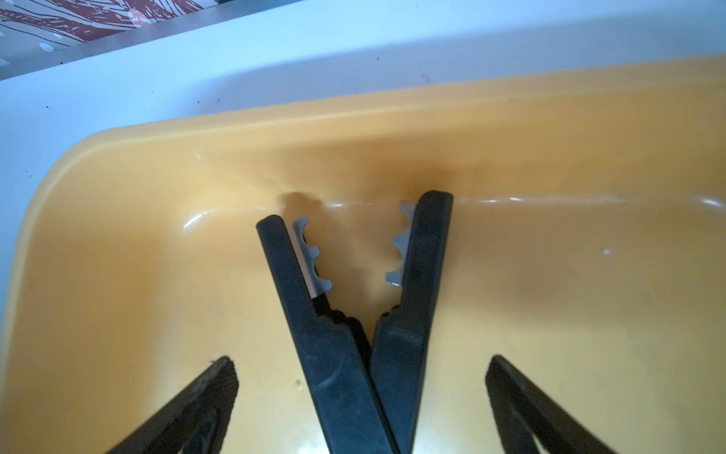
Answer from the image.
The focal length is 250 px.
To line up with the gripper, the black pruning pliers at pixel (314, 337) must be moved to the right in this image.
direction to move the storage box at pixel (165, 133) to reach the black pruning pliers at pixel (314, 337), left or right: right
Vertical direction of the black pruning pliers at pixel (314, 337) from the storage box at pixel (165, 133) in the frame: down
